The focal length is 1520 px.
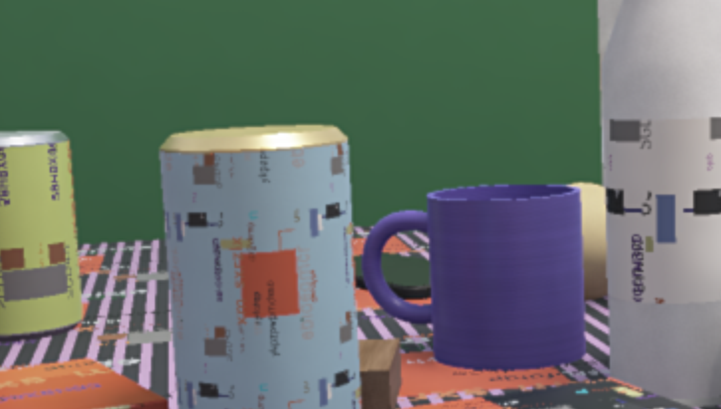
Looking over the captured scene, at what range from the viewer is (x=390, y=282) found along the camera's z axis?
0.908 metres

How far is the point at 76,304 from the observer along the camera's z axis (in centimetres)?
84.7

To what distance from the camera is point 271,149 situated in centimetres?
50.6

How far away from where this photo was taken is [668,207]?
611 mm

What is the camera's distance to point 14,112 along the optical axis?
4.002ft

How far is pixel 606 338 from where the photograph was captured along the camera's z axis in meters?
0.751

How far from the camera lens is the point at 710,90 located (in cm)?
60.6

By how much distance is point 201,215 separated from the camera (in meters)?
0.512

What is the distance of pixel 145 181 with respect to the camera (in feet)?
4.061
